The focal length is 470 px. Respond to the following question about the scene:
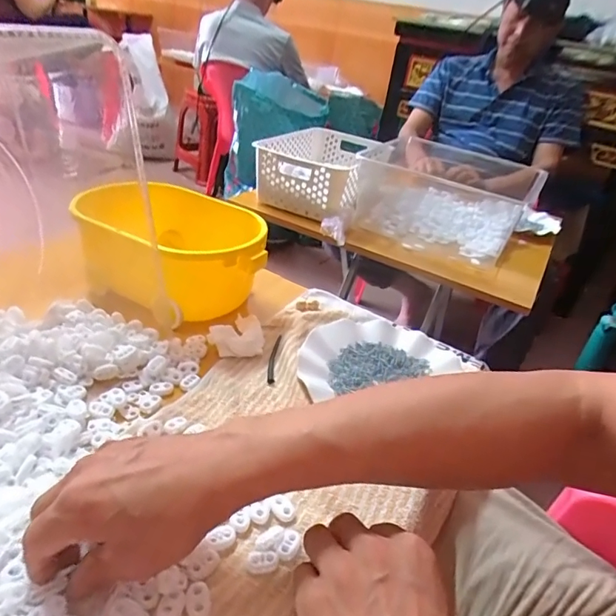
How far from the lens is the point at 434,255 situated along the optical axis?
854 mm

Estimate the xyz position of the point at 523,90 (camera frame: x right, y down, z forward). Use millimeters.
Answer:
(676, -680, 1477)

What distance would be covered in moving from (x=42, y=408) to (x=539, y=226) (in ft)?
3.636

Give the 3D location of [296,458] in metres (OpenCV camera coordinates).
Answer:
(-0.007, 0.090, 0.283)

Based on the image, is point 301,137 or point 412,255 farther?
point 301,137

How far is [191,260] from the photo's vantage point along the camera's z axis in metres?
0.490

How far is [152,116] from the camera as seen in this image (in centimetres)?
264.3

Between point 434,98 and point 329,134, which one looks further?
point 434,98

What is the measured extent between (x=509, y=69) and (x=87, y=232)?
1547 mm

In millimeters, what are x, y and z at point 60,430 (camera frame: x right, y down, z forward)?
(-199, 99, 379)

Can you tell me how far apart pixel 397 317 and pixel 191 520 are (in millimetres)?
1489

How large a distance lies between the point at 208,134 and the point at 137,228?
1909 mm

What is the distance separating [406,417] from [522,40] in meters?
1.638

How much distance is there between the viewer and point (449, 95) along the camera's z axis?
154.6cm

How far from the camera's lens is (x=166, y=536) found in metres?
0.264

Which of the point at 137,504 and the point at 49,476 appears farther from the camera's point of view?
the point at 49,476

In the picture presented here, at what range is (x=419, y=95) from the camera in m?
1.502

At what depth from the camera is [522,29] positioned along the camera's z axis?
1.477 m

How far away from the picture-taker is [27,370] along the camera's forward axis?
1.360 ft

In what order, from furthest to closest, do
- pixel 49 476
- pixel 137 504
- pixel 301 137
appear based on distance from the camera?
pixel 301 137
pixel 49 476
pixel 137 504

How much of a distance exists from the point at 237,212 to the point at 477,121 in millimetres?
1217

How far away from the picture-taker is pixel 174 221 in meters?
0.668

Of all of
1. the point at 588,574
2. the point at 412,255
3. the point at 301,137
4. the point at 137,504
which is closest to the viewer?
the point at 137,504
